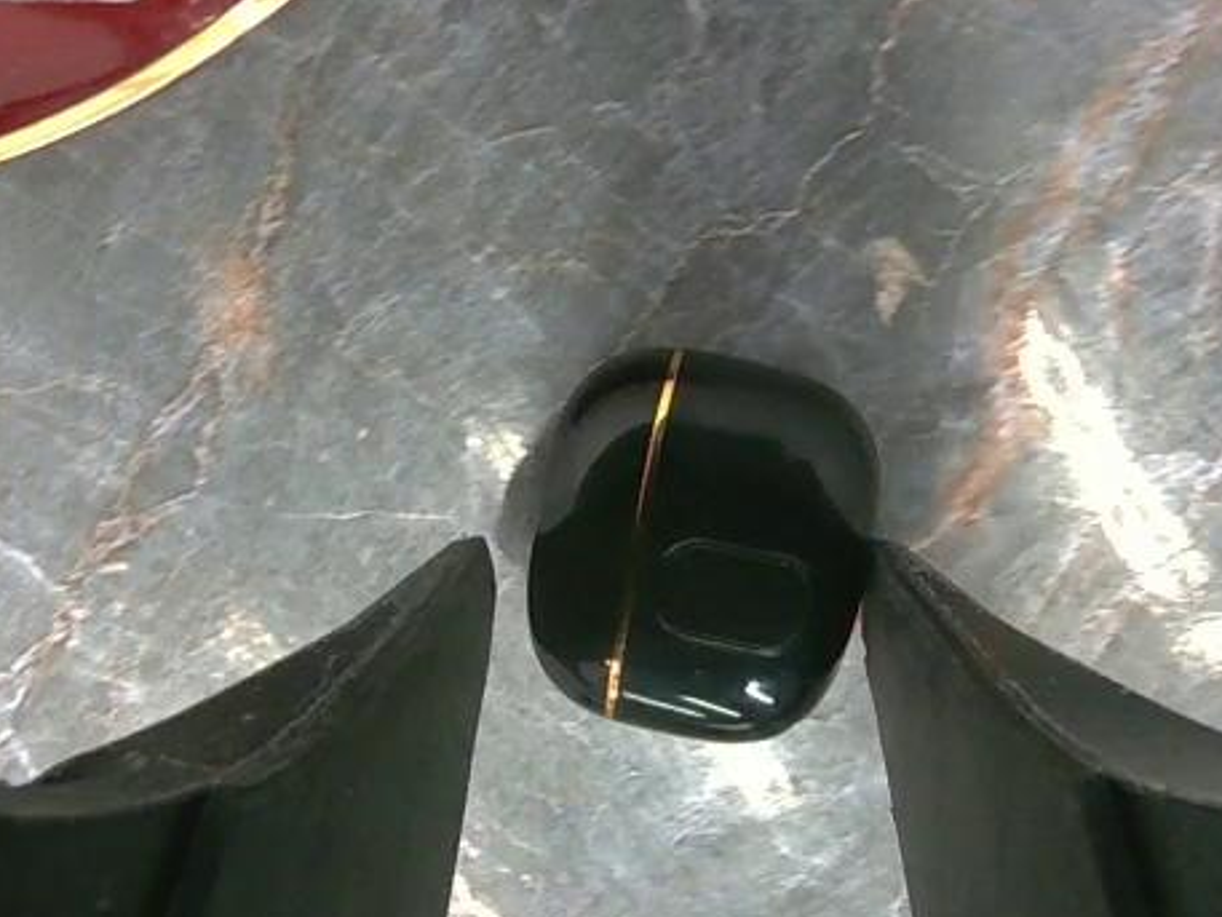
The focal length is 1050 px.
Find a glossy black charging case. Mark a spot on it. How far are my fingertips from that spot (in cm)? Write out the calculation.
Where the fingertips would meet: at (676, 567), depth ≈ 14.9 cm
Glossy black charging case: at (709, 485), depth ≈ 13.1 cm
Ahead = object depth - fingertip depth = 13.1 - 14.9 = -1.8 cm
Right of the fingertips ≈ 0.4 cm
Down from the fingertips ≈ -1.3 cm
Straight-line distance = √(ahead² + right² + down²) = √((-1.8)² + 0.4² + (-1.3)²) = 2.3 cm
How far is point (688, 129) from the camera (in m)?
0.140
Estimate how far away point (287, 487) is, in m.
0.163
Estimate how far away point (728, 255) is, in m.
0.144
